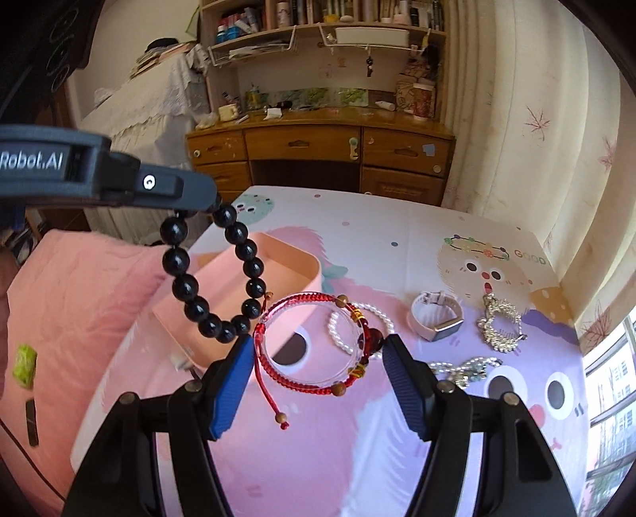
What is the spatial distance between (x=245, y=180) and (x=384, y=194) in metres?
0.635

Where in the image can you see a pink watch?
(437,318)

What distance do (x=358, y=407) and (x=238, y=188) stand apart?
3.698 feet

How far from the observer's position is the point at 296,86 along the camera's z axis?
1.103 m

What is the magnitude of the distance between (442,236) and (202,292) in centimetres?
37.7

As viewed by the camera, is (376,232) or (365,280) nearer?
(365,280)

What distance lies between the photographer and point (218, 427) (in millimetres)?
65

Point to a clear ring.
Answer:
(314, 342)

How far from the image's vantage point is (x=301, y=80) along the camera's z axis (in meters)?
1.068

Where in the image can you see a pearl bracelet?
(349, 325)

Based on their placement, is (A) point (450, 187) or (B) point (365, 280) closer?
(B) point (365, 280)

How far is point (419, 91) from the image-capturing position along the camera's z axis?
73.4 cm

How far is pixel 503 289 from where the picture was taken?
0.931 feet

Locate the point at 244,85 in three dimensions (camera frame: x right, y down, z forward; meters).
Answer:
(-0.464, -1.178, 1.128)

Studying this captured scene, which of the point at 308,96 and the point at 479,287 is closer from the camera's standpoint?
the point at 479,287

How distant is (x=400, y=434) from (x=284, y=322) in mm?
159

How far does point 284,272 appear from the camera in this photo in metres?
0.328

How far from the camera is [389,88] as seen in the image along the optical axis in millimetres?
984

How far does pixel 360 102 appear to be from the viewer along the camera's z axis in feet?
3.599

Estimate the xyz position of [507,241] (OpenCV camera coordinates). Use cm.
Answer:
(35.9, -6.3, 36.0)
